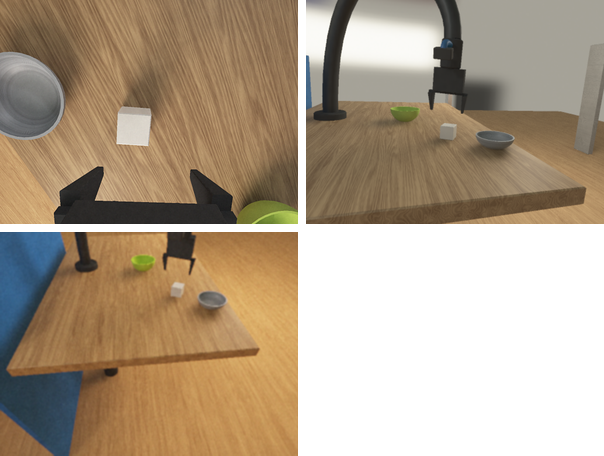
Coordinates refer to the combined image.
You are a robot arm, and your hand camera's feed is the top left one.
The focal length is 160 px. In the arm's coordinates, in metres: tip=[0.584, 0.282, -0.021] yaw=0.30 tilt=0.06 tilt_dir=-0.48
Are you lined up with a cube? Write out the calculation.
Cube: pixel (133, 126)
Where the gripper would land: (145, 143)
Error right in the picture: about -0.013 m
Error up in the picture: about 0.032 m
Picture right, in the arm's axes = (cos(yaw), sin(yaw)) = (cos(0.30), sin(0.30)) = (0.955, 0.296)
Picture up, in the arm's axes = (-sin(yaw), cos(yaw)) = (-0.296, 0.955)
Move = error right * picture right + error up * picture up = -0.013 * (0.955, 0.296) + 0.032 * (-0.296, 0.955) = (-0.022, 0.027) m
Goal = tip + move = (0.584, 0.282) + (-0.022, 0.027) = (0.562, 0.309) m
Length of the move = sqrt((-0.022)^2 + 0.027^2) = 0.035 m
Lined up (within 0.02 m)? 0.035 >= 0.02, so no
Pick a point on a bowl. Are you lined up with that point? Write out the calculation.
Bowl: pixel (29, 97)
Where the gripper would land: (145, 143)
Error right in the picture: about -0.132 m
Error up in the picture: about 0.054 m
Picture right, in the arm's axes = (cos(yaw), sin(yaw)) = (cos(0.30), sin(0.30)) = (0.955, 0.296)
Picture up, in the arm's axes = (-sin(yaw), cos(yaw)) = (-0.296, 0.955)
Move = error right * picture right + error up * picture up = -0.132 * (0.955, 0.296) + 0.054 * (-0.296, 0.955) = (-0.142, 0.012) m
Goal = tip + move = (0.584, 0.282) + (-0.142, 0.012) = (0.442, 0.294) m
Length of the move = sqrt((-0.142)^2 + 0.012^2) = 0.143 m
Lined up (within 0.02 m)? 0.143 >= 0.02, so no
